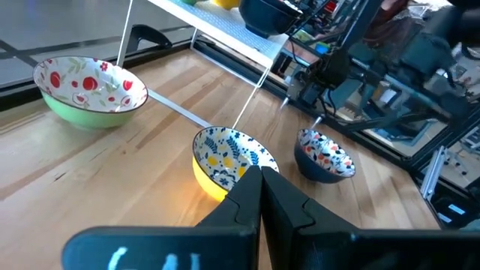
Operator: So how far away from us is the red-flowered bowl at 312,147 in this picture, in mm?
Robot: Roughly 472 mm.
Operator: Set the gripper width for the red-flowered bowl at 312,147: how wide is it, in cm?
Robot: Roughly 10.3 cm.
